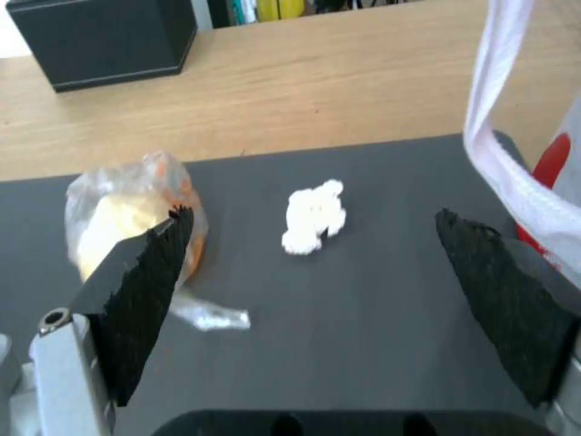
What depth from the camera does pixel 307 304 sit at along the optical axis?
0.708ft

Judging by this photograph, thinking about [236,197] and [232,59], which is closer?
[236,197]

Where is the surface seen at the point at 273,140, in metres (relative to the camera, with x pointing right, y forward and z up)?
(-0.020, 0.324, 0.064)

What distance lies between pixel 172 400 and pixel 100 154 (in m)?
0.264

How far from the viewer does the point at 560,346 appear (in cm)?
7.0

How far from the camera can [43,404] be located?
0.185 ft

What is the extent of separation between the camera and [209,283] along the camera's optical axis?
23.4 cm

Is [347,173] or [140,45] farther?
[140,45]

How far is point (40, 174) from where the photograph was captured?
34.1cm

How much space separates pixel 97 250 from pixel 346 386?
17.8 centimetres

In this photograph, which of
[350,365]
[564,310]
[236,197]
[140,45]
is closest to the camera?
[564,310]

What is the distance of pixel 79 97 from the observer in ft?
1.417

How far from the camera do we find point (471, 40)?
391 millimetres

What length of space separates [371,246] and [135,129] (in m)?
0.307

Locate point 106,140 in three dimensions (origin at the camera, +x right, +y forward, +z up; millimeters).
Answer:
(-229, 362, 72)

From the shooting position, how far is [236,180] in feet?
0.964

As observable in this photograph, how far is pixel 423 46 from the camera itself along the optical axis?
395 millimetres

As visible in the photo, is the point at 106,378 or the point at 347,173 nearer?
the point at 106,378

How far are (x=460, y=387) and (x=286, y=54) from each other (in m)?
0.369

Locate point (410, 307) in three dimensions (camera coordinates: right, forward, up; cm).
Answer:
(8.4, 20.8, -4.7)

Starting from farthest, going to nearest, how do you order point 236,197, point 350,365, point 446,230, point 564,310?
point 236,197 → point 350,365 → point 446,230 → point 564,310

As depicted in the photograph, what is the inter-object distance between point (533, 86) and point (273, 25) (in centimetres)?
36.0

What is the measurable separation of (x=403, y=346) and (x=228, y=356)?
0.118 metres
